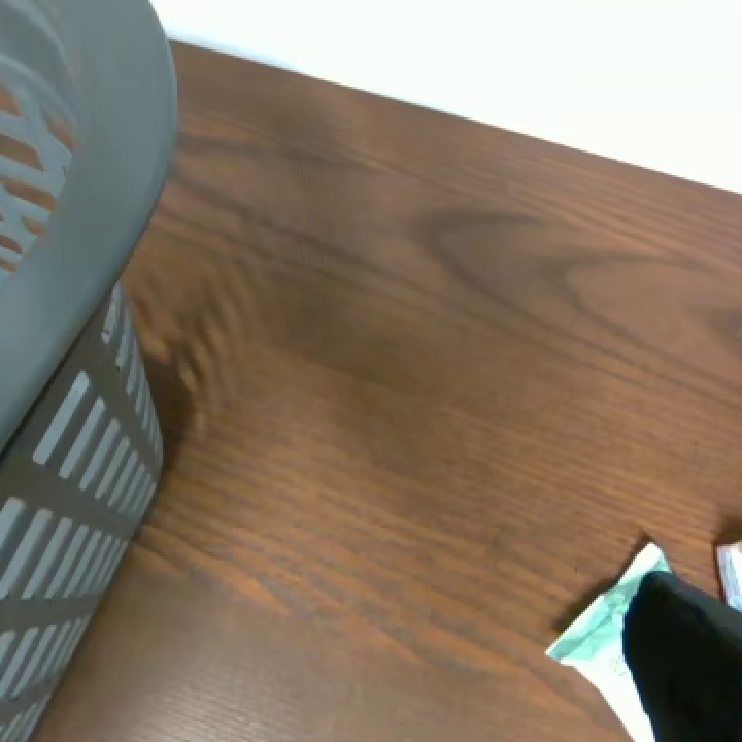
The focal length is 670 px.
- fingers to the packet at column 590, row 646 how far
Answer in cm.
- 32.1 cm.
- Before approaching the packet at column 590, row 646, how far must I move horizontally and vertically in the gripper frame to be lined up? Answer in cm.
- Right by 15.4 cm / down by 21.4 cm.
